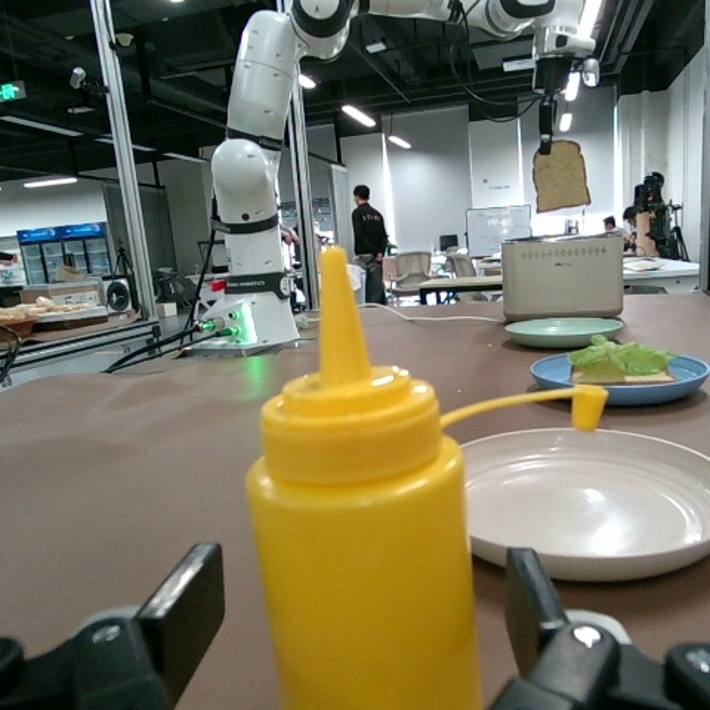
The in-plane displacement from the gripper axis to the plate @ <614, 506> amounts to 15 cm right and 6 cm down.
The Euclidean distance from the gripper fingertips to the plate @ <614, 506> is 25 cm.
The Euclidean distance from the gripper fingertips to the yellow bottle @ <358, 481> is 7 cm.
